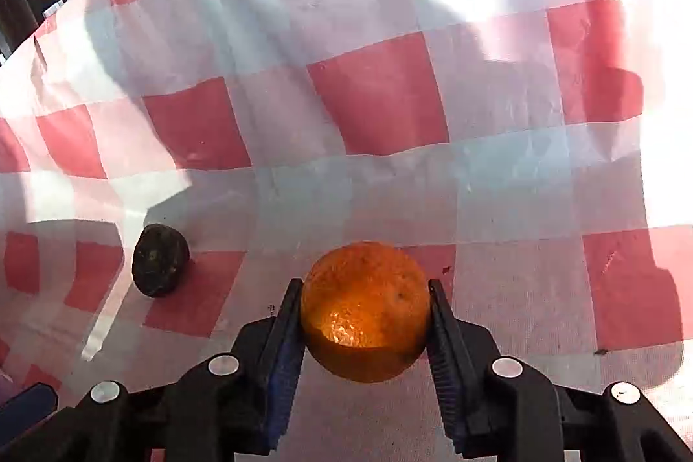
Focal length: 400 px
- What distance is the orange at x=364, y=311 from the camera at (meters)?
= 0.098
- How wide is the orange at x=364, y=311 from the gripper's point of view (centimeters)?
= 3.5
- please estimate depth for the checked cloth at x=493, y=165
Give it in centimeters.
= 19.7
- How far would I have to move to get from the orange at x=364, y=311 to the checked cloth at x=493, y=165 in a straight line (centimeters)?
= 12.7
